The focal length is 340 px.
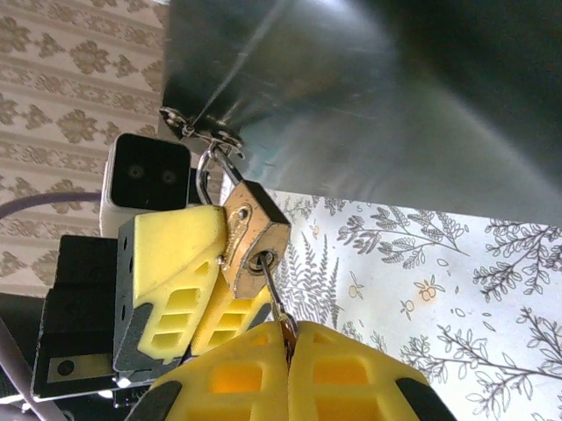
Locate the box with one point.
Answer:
(369, 97)

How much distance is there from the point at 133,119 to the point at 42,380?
0.670 m

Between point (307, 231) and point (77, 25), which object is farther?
point (77, 25)

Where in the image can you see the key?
[274,299]

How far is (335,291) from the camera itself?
24.3cm

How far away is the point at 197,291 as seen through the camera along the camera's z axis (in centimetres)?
11.9

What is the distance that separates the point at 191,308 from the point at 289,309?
0.666 ft

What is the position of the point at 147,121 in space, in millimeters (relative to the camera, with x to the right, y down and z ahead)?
(-290, -188, 724)

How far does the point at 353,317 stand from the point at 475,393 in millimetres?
90

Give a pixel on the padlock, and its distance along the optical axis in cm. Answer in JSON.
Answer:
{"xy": [253, 235], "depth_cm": 9.9}

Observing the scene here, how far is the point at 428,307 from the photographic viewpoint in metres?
0.165

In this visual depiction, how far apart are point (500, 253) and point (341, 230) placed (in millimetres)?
122

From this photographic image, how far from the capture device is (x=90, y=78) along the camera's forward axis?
0.683 m

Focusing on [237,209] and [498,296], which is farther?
[498,296]

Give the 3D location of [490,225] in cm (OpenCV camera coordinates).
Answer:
(8.6, 0.6, 14.1)

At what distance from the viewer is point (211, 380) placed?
68mm

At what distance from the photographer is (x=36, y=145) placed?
2.136ft

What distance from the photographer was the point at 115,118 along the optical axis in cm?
70.1

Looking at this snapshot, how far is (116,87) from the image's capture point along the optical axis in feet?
2.300

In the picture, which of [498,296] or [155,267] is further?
[498,296]
